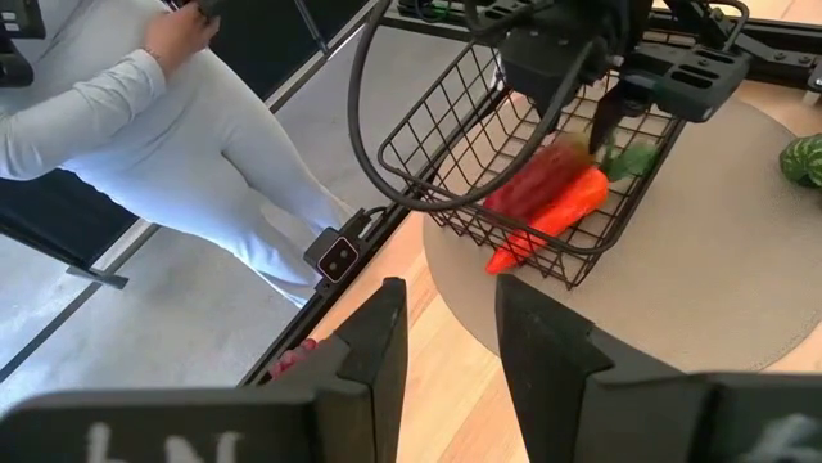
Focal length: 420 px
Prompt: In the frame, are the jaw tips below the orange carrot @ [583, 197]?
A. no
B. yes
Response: B

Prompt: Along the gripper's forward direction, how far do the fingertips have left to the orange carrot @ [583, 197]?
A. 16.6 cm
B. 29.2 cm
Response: B

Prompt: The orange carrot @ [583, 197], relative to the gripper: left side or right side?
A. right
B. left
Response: A

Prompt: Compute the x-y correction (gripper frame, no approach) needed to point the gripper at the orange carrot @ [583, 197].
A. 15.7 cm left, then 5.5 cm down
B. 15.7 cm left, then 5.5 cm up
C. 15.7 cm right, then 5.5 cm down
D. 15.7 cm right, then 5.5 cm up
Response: C

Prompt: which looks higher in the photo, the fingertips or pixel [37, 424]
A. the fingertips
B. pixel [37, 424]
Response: A

